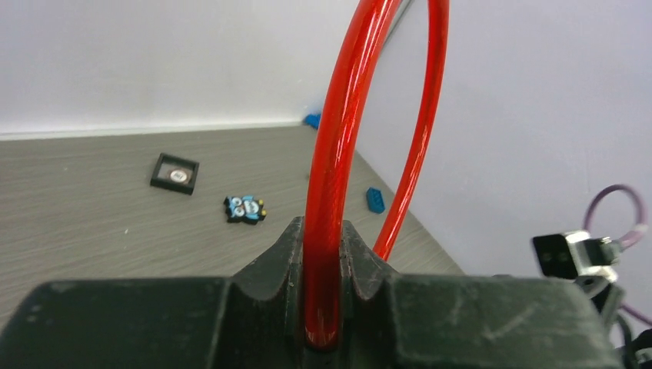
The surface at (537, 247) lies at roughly 0.313 m from the camera.
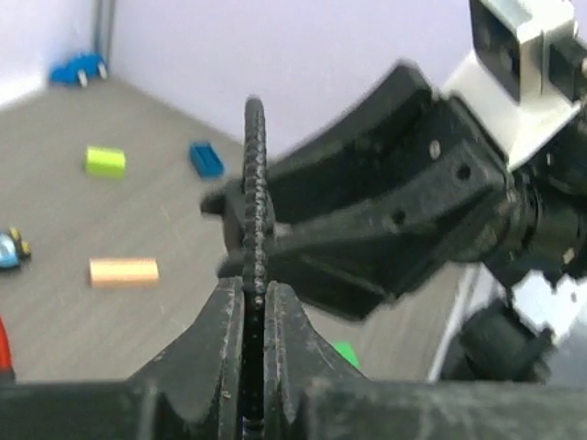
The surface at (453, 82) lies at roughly 0.280 m from the camera.
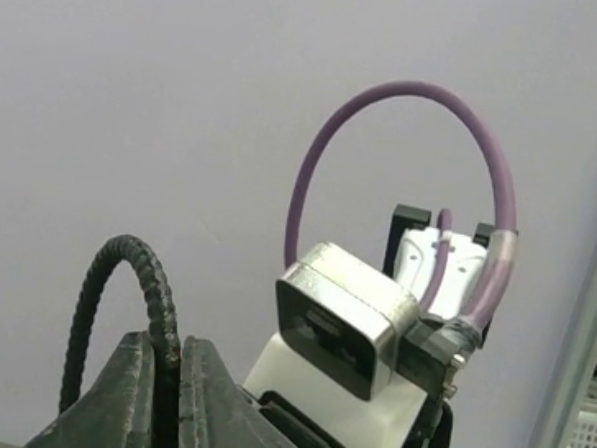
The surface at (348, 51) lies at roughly 0.793 m from the camera.
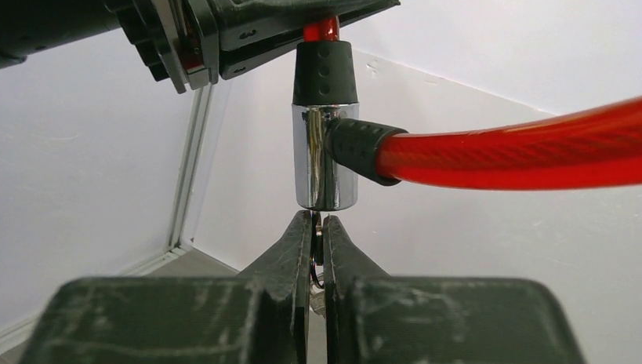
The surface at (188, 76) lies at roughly 0.111 m from the camera.
